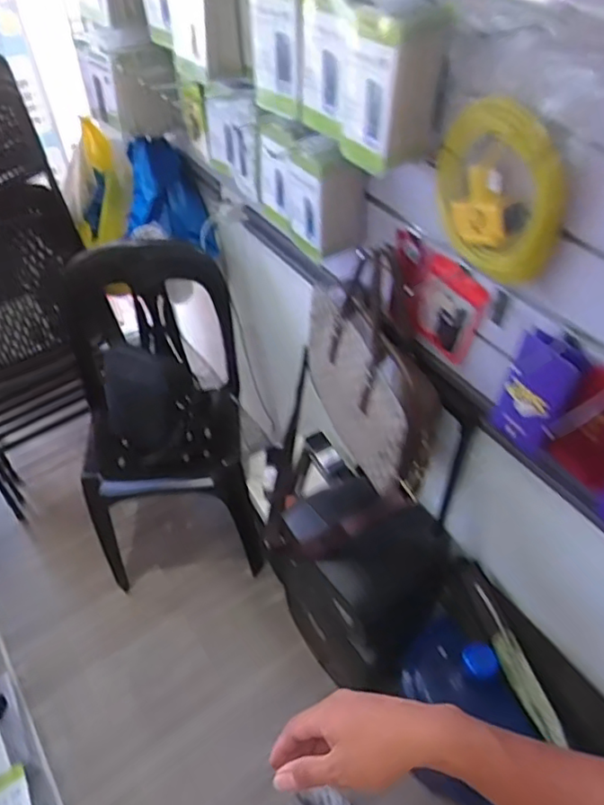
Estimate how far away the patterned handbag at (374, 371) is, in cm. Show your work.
Opposite edges: (347, 281), (412, 494)
Physical span ≈ 36.9 cm
Span in the image = √((412 − 347)² + (494 − 281)²) = 223 px
Focal length ≈ 590 px
Depth = focal length × physical span ÷ span in the image = 590 × 36.9 ÷ 223 = 97.6 cm
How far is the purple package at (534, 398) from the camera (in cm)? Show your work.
Opposite edges: (568, 336), (511, 441)
Physical span ≈ 15.4 cm
Span in the image = √((568 − 511)² + (441 − 336)²) = 119 px
Depth = focal length × physical span ÷ span in the image = 590 × 15.4 ÷ 119 = 76.4 cm
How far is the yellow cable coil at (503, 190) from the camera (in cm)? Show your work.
Opposite edges: (504, 96), (504, 285)
Physical span ≈ 21.7 cm
Span in the image = 285 − 96 = 189 px
Depth = focal length × physical span ÷ span in the image = 590 × 21.7 ÷ 189 = 67.7 cm
